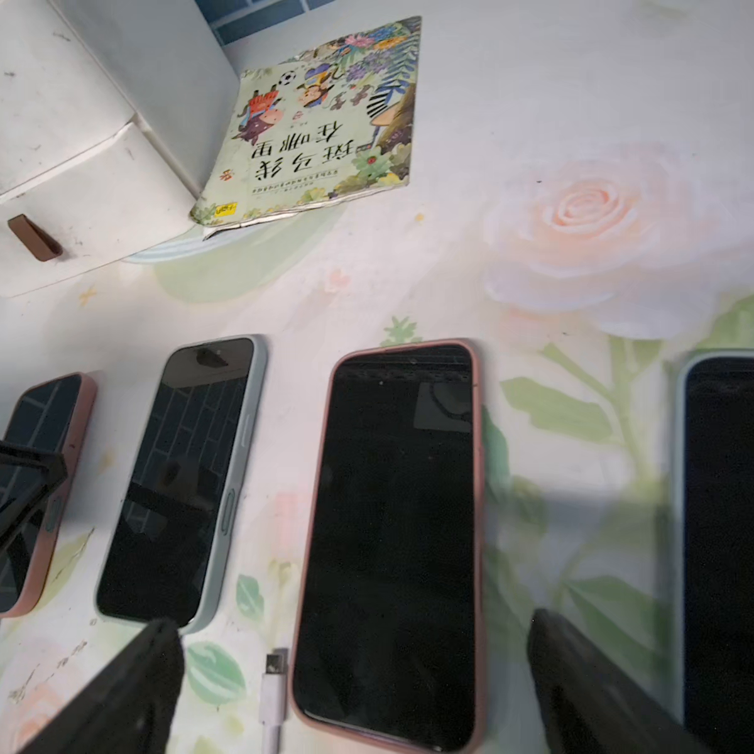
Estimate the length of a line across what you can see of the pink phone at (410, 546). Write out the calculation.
True size ≈ 7.3 cm
Endpoints: (308, 546), (481, 546)
Size in the image = 481 - 308 = 173 px
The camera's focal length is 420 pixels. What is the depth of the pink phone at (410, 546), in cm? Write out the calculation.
Depth = focal length · true size / size in the image = 420 · 7.3 / 173 = 17.7 cm
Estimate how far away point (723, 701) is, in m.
0.12
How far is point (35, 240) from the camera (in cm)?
34.8
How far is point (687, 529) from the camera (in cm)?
13.7
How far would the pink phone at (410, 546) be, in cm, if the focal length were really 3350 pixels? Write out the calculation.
Depth = focal length · true size / size in the image = 3350 · 7.3 / 173 = 141.4 cm
